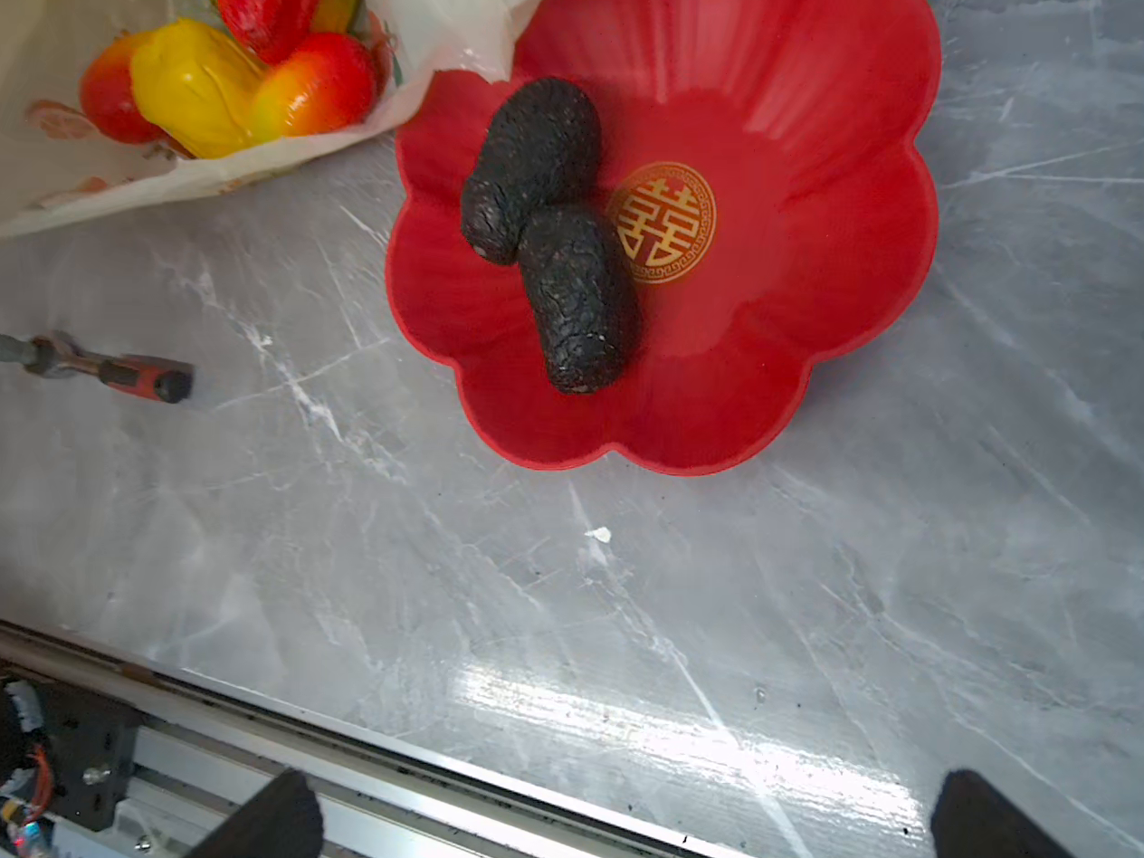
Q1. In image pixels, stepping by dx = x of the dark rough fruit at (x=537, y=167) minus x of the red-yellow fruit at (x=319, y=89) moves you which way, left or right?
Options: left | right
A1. right

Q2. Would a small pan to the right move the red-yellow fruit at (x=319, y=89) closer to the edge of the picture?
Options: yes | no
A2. yes

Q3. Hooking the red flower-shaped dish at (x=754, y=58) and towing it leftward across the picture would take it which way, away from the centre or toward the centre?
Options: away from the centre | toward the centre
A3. toward the centre

